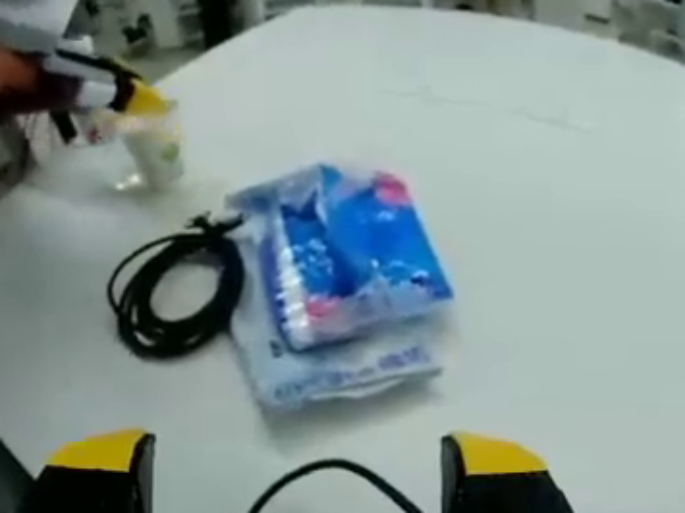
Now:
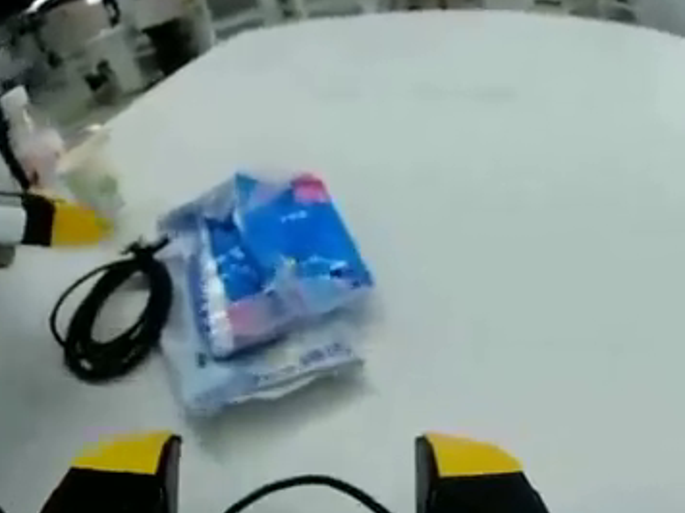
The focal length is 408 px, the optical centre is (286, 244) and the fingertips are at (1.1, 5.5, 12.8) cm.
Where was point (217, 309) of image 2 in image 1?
[293, 300]
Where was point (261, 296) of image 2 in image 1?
[352, 297]
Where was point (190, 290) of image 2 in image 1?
[262, 275]
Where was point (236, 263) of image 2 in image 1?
[315, 255]
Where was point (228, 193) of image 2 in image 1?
[309, 183]
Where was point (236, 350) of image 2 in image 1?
[314, 344]
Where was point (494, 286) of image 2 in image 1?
[558, 312]
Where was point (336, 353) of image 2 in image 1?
[415, 360]
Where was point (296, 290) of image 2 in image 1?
[386, 295]
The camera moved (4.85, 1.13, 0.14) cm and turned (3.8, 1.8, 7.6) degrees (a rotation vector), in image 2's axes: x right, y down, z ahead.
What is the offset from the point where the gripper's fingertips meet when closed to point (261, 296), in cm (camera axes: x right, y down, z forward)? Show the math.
Match in image 1: (352, 297)
Lens distortion: small
Corrected for the turn = (352, 297) rotated by (-3.8, -1.8, -7.6) degrees = (348, 316)
Disparity in x = 348 - 261 = 87 px
Pixels from centre = 348 - 286 = 62 px
Depth = (focal length * move right - pixels from centre * move ahead) / disparity = (408 * 4.85 - 62 * 0.14) / 87 = (1978.8 - 8.68) / 87 = 1970.12 / 87 = 22.6 cm
Right of the camera = (x - centre x) * depth / focal length = (261 - 286) * 22.6 / 408 = -1.4 cm
Down from the camera = (y - centre y) * depth / focal length = (296 - 244) * 22.6 / 408 = 2.9 cm
From the fingertips = (right, down, depth) - fingertips = (-1.4, 2.9, 22.6) - (1.1, 5.5, 12.8) = (-2.5, -2.6, 9.8) cm
Between the fingers? no
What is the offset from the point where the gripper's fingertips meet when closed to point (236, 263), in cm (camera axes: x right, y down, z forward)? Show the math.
Match in image 1: (315, 255)
Lens distortion: small
Corrected for the turn = (315, 255) rotated by (-3.8, -1.8, -7.6) degrees = (305, 279)
Disparity in x = 305 - 236 = 69 px
Pixels from centre = 305 - 286 = 19 px
Depth = (focal length * move right - pixels from centre * move ahead) / disparity = (408 * 4.85 - 19 * 0.14) / 69 = (1978.8 - 2.66) / 69 = 1976.14 / 69 = 28.6 cm
Right of the camera = (x - centre x) * depth / focal length = (236 - 286) * 28.6 / 408 = -3.5 cm
Down from the camera = (y - centre y) * depth / focal length = (263 - 244) * 28.6 / 408 = 1.3 cm
From the fingertips = (right, down, depth) - fingertips = (-3.5, 1.3, 28.6) - (1.1, 5.5, 12.8) = (-4.6, -4.2, 15.8) cm
Between the fingers? no
